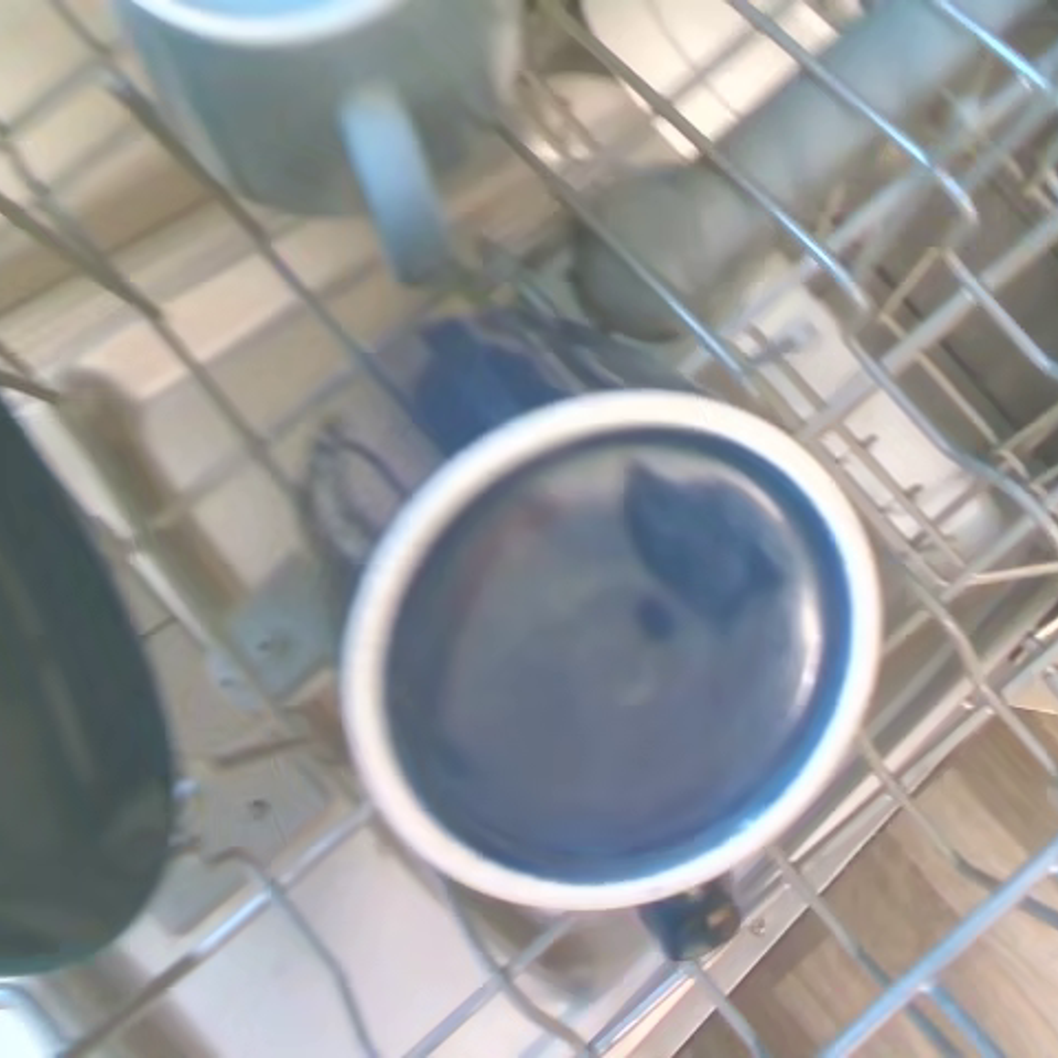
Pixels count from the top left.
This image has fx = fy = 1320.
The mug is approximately 8.3 centimeters in width.
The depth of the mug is 20.4 centimeters.
